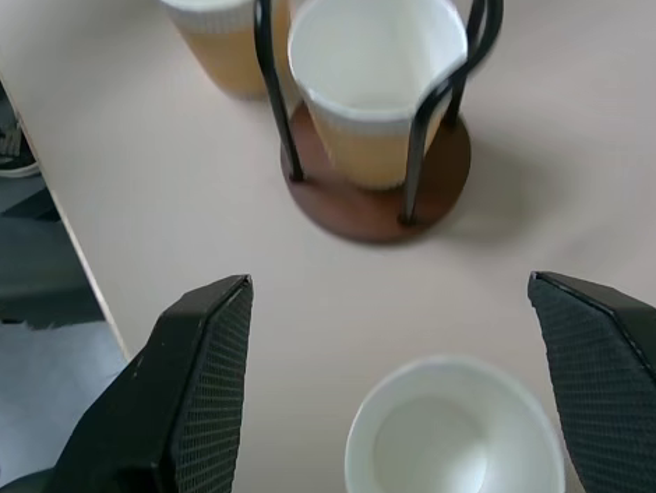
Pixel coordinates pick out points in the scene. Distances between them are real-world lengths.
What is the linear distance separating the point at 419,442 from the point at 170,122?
0.763ft

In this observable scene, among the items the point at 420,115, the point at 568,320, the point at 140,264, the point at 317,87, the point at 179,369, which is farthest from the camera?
the point at 140,264

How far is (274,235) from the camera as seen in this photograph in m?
0.308

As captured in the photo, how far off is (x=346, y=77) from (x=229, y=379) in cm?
22.8

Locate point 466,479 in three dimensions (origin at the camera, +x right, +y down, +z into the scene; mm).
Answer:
(65, 109, 258)

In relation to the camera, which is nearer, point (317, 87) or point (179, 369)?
point (179, 369)

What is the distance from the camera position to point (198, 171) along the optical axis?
12.80 inches

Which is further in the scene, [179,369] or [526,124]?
[526,124]

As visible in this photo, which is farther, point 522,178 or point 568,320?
point 522,178

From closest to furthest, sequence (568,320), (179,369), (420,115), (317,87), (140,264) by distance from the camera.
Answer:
(179,369) → (568,320) → (420,115) → (317,87) → (140,264)

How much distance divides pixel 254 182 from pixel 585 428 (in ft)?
0.848

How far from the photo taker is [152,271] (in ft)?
1.012

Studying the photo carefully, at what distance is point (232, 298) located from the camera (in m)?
0.088

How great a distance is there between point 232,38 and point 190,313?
0.238m

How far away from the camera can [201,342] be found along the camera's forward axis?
0.240 ft

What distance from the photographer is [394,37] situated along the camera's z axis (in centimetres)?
26.3

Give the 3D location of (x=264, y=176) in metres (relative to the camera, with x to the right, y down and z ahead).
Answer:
(-0.037, -0.041, 0.320)

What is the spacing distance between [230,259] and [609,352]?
0.813 ft

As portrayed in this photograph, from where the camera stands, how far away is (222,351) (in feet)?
0.264

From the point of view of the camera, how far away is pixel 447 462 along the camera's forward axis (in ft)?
0.853

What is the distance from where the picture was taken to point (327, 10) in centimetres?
24.4

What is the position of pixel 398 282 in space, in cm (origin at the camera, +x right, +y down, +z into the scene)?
(3.8, 1.9, 29.3)

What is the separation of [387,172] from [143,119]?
0.164 metres
